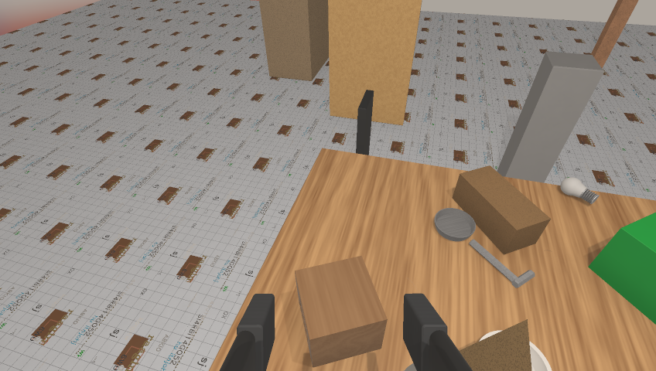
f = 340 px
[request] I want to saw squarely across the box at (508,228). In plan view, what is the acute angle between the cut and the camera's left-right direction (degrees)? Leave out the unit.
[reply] 19
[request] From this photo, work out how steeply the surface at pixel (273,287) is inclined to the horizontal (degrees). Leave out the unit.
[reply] 0
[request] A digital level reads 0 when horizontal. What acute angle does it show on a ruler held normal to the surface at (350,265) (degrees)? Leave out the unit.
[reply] 90
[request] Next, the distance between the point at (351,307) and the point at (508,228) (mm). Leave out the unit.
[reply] 231
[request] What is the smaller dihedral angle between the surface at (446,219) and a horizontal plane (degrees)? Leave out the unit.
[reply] 1
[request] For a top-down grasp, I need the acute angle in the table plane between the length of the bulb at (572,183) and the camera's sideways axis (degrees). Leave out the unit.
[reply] 57
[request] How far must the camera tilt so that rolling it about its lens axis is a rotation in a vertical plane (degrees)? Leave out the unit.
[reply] 42
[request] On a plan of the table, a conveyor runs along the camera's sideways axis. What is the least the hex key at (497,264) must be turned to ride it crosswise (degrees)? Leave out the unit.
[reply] 29
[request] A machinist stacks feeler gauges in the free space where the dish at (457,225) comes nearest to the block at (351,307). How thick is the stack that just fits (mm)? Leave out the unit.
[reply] 137
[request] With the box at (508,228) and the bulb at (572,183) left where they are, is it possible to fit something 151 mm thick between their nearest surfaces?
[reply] nope
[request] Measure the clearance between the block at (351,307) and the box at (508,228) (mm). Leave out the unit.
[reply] 193
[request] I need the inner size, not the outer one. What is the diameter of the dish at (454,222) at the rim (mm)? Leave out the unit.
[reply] 52
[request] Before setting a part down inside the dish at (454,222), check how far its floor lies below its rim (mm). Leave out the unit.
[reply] 10
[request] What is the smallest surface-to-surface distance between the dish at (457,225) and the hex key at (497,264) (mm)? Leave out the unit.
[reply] 5
